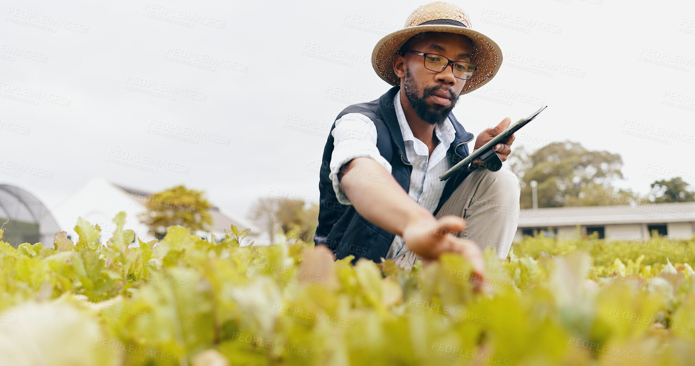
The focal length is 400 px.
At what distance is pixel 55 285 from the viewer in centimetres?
92

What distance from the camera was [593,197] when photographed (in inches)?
1543

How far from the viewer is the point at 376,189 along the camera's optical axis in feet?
4.23

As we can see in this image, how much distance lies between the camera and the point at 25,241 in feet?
58.0

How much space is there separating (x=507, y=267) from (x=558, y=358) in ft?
2.63

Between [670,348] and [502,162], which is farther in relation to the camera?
[502,162]

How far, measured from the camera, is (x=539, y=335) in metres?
0.40

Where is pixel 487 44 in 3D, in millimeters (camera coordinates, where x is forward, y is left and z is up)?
(2986, -1045, 1034)

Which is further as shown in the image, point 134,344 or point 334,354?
point 134,344

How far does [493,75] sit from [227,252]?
298 cm

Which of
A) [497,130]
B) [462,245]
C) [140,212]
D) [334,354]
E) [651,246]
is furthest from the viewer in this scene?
[140,212]

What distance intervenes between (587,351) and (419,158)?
7.68 feet

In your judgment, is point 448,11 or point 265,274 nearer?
point 265,274

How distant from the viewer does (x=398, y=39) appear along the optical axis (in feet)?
9.69

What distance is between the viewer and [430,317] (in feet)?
1.43

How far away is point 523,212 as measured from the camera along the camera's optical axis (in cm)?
2303

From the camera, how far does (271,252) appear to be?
0.84m

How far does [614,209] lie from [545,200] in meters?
13.7

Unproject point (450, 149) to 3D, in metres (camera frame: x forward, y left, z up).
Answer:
(3.03, -0.78, 0.25)

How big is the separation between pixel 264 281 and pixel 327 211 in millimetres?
2207

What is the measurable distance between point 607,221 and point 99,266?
107 feet

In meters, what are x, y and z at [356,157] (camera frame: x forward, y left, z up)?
(1.53, -0.04, 0.10)

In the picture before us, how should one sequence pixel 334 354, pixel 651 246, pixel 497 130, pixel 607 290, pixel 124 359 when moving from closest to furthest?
pixel 334 354 < pixel 124 359 < pixel 607 290 < pixel 497 130 < pixel 651 246
